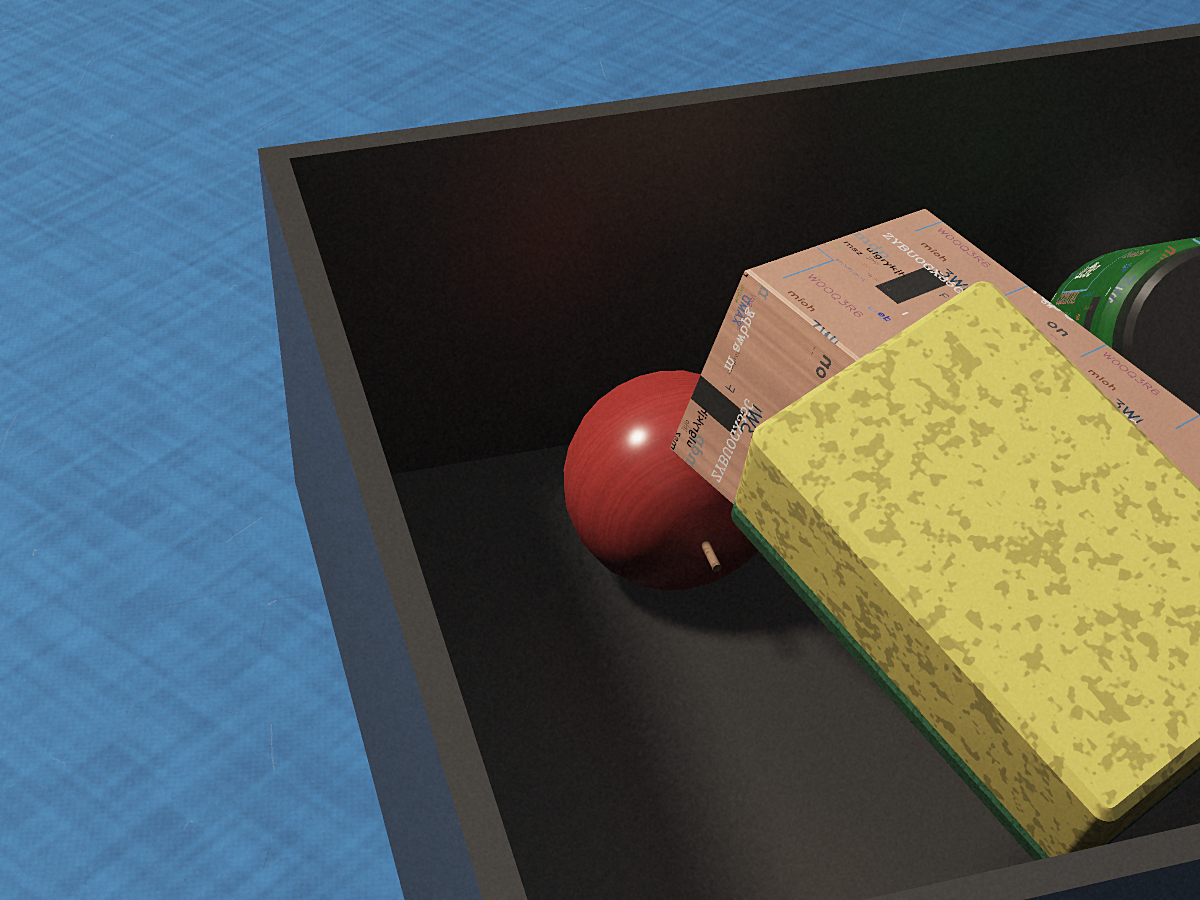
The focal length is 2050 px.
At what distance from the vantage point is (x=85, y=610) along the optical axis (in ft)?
1.962

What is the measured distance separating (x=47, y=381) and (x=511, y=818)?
0.831 ft

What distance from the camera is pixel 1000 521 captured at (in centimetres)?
42.4

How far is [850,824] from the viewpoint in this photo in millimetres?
531

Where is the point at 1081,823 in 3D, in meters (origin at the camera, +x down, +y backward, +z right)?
(0.073, -0.401, 0.094)

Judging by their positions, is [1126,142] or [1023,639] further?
[1126,142]

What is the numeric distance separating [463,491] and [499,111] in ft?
0.810

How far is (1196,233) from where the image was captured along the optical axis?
67.5 cm

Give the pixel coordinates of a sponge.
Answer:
[997,565]

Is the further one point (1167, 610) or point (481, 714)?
point (481, 714)

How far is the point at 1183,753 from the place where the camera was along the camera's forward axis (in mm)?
402

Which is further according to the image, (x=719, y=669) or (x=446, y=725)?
(x=719, y=669)

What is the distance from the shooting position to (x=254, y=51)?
2.864 feet

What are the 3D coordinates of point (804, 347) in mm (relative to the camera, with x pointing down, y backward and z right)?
(-25, -509, 51)

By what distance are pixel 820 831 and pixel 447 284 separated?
19.5 centimetres

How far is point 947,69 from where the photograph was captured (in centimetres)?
60.9

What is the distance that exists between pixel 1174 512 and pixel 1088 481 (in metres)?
0.019

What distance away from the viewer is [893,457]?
430 millimetres
